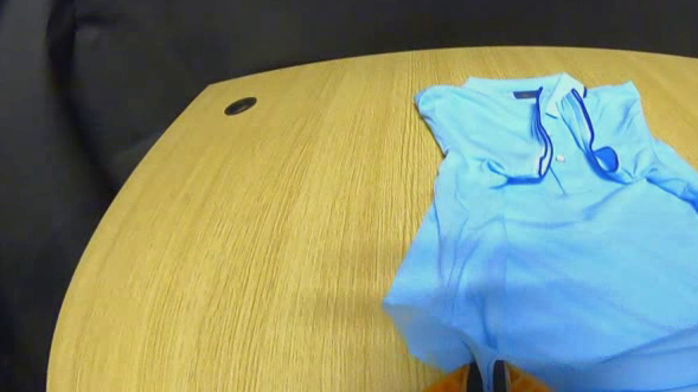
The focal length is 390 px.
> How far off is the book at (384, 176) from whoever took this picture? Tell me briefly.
This photo doesn't show any book.
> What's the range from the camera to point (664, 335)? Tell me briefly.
6.7 inches from the camera.
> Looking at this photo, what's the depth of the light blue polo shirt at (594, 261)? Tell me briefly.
It's about 9.2 inches away.
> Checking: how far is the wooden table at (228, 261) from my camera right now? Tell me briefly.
13.4 inches or so.
